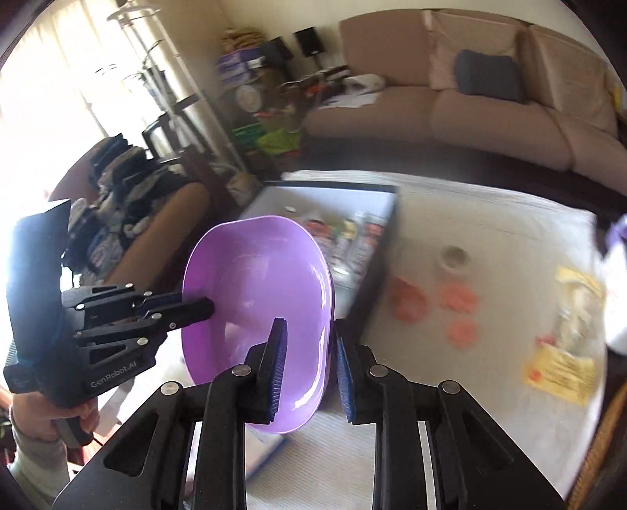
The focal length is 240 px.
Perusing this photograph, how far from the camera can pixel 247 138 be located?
1.52m

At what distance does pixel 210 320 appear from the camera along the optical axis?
17.7 centimetres

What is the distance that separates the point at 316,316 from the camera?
150 mm

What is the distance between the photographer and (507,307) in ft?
0.89

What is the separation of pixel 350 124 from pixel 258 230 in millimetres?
985

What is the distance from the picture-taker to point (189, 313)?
0.15 meters

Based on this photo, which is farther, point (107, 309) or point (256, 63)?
point (256, 63)

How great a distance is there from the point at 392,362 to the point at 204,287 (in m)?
0.26

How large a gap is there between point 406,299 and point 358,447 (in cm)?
22.9

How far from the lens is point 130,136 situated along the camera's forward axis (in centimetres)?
104.6

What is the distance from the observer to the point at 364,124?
90.1 cm

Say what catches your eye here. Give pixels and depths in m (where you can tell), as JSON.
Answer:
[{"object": "yellow packet", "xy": [560, 373]}, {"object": "wicker basket", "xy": [604, 451]}, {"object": "bowl", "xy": [255, 310], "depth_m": 0.168}]

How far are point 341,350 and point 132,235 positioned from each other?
3.404 ft

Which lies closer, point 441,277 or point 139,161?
point 441,277

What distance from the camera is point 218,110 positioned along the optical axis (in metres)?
1.12

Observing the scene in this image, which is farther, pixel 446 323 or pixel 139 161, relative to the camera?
pixel 139 161

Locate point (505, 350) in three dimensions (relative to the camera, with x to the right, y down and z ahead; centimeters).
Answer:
(27.8, 12.7, 23.7)

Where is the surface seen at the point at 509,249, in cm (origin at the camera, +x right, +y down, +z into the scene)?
(35.9, -2.0, 31.9)
